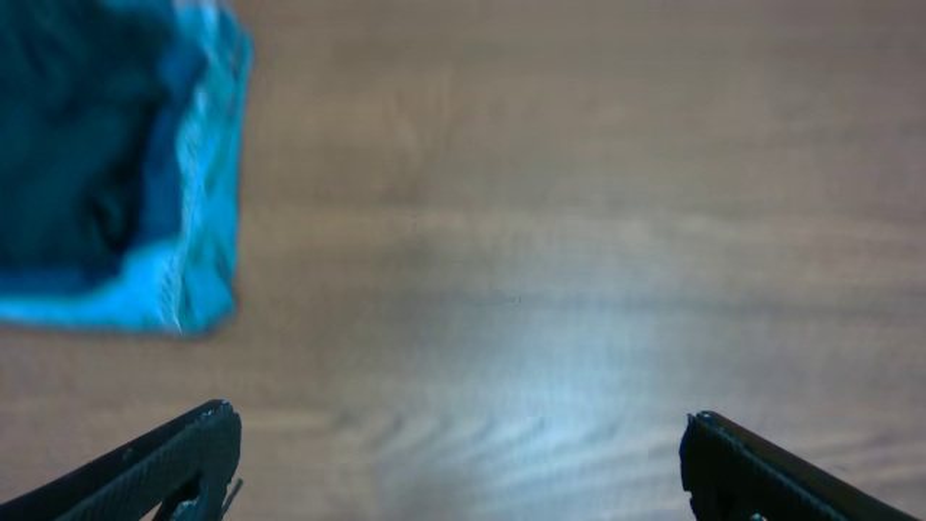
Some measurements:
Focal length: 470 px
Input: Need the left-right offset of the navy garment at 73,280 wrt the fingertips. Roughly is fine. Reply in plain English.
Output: 26 centimeters to the left, roughly.
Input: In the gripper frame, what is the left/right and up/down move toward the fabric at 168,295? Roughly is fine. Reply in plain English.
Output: Shift 20 centimeters to the left and 9 centimeters down.
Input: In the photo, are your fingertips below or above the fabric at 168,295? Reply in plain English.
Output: In the photo, the fingertips are below the fabric at 168,295.
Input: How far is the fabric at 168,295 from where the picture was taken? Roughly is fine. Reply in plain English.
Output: The depth is 32 centimeters.
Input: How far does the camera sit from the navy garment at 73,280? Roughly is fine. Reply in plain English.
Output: 31 centimeters.
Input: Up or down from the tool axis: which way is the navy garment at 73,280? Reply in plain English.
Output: Shift down.
